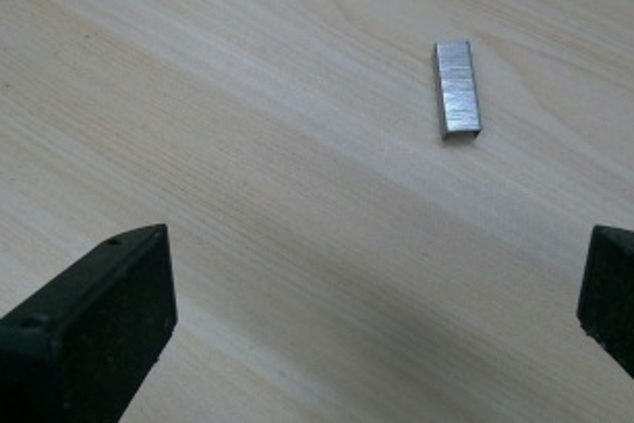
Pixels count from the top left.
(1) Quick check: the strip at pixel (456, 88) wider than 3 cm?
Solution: No.
